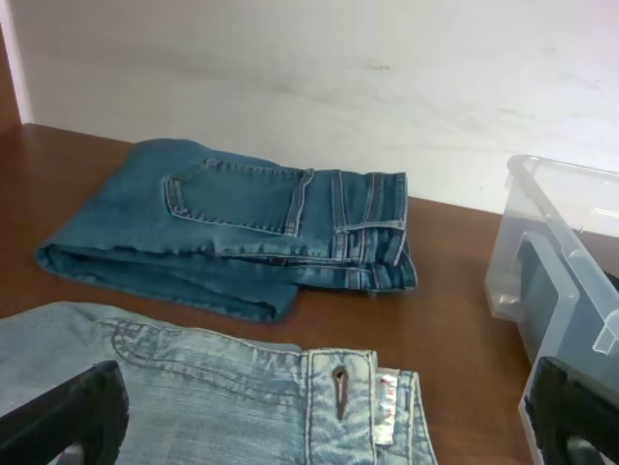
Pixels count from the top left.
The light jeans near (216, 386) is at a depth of 0.254 m.
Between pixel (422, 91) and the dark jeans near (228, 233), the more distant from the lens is pixel (422, 91).
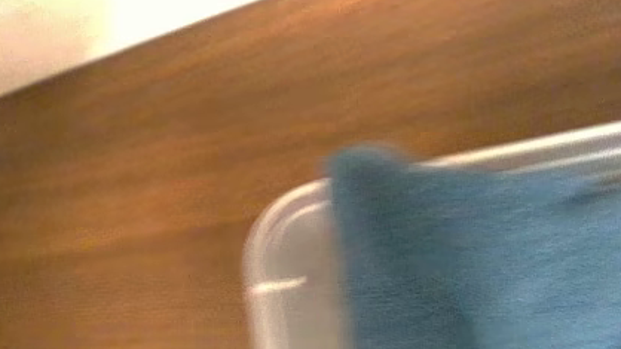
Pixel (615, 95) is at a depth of 0.265 m.
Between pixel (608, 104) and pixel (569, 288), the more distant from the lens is pixel (608, 104).
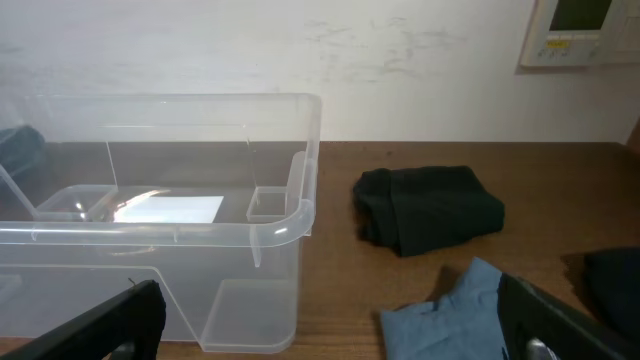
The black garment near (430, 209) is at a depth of 0.354 m.
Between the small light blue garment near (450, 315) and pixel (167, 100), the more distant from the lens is pixel (167, 100).
